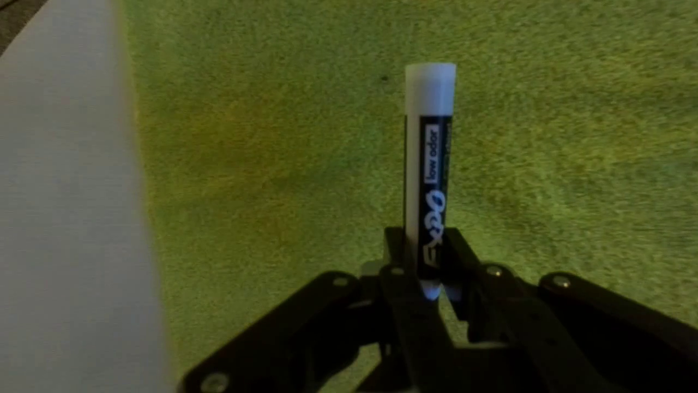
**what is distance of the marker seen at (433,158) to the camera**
140 mm

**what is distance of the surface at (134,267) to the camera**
275 mm

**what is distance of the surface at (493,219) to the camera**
196 mm

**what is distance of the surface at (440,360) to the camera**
81 mm

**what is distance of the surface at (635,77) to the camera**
166 mm

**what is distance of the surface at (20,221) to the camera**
297 mm

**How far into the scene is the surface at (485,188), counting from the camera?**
194 mm

